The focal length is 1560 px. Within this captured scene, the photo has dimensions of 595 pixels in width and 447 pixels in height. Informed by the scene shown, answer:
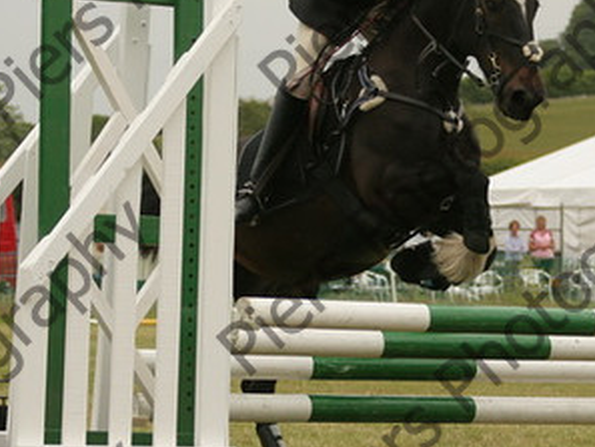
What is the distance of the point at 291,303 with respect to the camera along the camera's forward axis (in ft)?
14.7

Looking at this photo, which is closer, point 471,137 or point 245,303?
point 245,303

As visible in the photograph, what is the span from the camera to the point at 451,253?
5501 mm

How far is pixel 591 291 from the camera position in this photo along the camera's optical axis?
2009cm

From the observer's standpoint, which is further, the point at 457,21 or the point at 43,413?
the point at 457,21

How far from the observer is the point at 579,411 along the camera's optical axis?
16.9 ft

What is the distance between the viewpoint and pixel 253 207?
6004 millimetres

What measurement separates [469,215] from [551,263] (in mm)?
15109

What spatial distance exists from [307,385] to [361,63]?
4.33 metres

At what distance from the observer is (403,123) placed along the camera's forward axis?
5.53m

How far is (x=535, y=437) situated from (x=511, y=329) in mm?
2989

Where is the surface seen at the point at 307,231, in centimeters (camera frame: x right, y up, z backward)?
(4, -3, -596)

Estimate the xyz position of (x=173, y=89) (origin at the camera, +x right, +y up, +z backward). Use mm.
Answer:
(-335, 362, -4205)

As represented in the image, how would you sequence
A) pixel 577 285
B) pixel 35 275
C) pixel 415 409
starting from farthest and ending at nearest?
pixel 577 285 → pixel 415 409 → pixel 35 275

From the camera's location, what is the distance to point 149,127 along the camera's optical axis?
4202 mm

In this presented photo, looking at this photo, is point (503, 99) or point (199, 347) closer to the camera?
point (199, 347)

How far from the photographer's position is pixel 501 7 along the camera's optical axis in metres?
5.37

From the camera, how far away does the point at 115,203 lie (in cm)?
433

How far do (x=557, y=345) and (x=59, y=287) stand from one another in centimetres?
166

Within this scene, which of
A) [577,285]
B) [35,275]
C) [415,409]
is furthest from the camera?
[577,285]

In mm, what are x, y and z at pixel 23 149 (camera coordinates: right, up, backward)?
(-849, 230, -4847)

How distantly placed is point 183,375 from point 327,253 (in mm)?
1712

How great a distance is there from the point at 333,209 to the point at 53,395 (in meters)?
1.89
